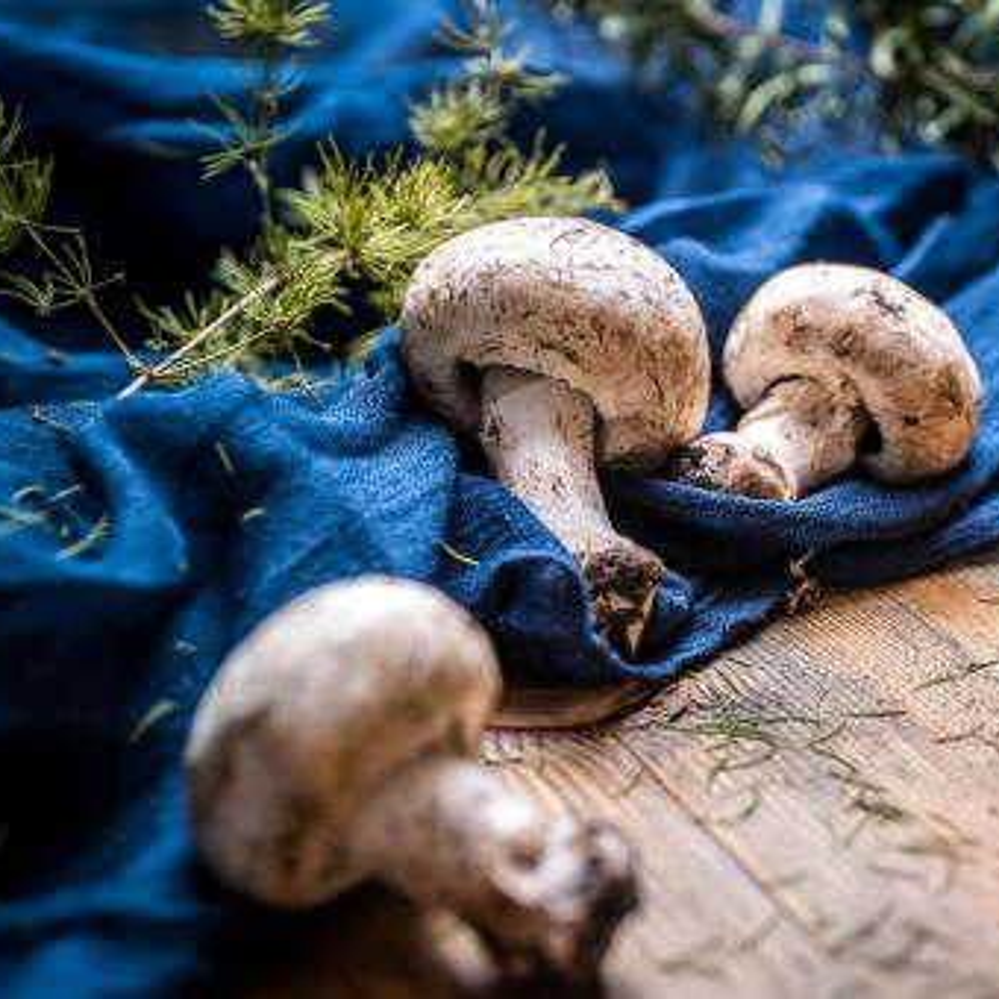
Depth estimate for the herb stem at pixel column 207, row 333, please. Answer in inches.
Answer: Roughly 15.7 inches.
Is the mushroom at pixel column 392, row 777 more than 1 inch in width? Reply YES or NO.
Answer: YES.
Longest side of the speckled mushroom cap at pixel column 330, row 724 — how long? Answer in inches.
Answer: Roughly 2.1 inches.
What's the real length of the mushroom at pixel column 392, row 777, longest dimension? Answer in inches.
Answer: Roughly 2.8 inches.
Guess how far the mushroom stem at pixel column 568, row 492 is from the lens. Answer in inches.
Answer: Roughly 15.4 inches.
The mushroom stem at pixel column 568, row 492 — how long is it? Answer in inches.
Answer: Roughly 2.2 inches.
